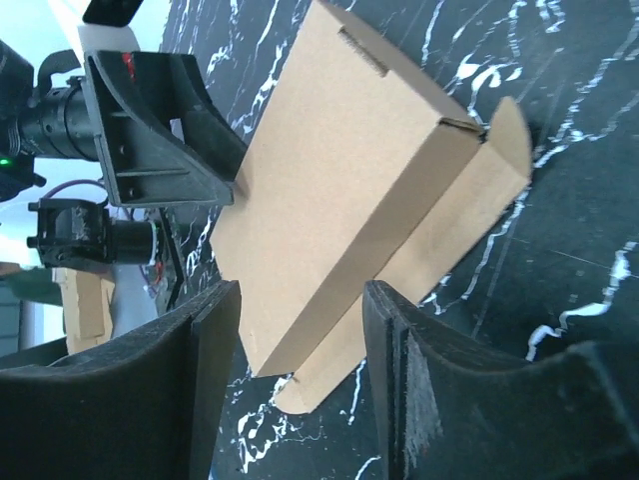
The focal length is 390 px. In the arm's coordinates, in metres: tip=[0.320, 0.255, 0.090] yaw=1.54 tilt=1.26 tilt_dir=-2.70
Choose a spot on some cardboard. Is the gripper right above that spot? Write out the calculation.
Cardboard: at (360, 145)
Spot straight below the gripper: (421, 289)
Error right in the picture ≈ -0.006 m
Error up in the picture ≈ 0.068 m
Picture right, in the arm's axes = (cos(yaw), sin(yaw)) = (cos(1.54), sin(1.54)) = (0.031, 1.000)
Picture up, in the arm's axes = (-sin(yaw), cos(yaw)) = (-1.000, 0.031)
Move = error right × picture right + error up × picture up = -0.006 × (0.031, 1.000) + 0.068 × (-1.000, 0.031) = (-0.068, -0.004) m
New position = tip + move = (0.320, 0.255) + (-0.068, -0.004) = (0.252, 0.251) m
Distance to move = √((-0.068)² + (-0.004)²) = 0.068 m
Lined up (within 0.02 m)? 0.068 ≥ 0.02, so no
